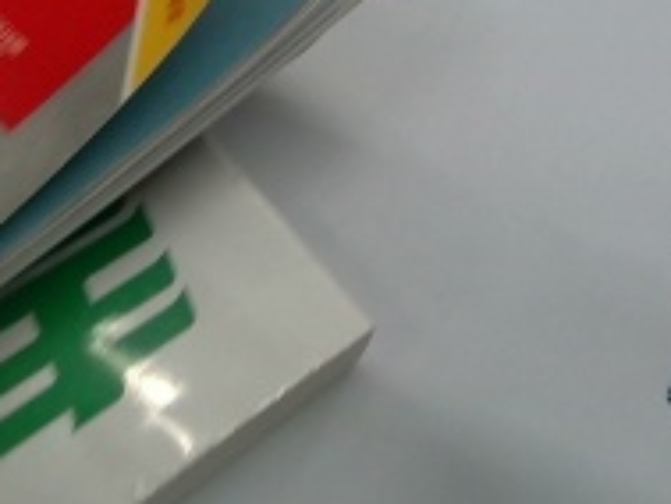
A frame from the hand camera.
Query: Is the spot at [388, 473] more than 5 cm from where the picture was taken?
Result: Yes.
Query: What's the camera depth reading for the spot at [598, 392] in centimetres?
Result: About 14.1 cm.
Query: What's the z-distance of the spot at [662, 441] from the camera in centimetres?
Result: About 13.8 cm.
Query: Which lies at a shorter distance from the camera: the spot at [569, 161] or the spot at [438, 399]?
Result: The spot at [438, 399].
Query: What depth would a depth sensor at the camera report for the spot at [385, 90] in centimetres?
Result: About 16.4 cm.
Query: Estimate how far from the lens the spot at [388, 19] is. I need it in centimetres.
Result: About 17.3 cm.
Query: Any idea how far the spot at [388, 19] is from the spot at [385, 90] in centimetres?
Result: About 2.0 cm.
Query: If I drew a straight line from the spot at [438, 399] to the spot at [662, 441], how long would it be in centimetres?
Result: About 3.8 cm.
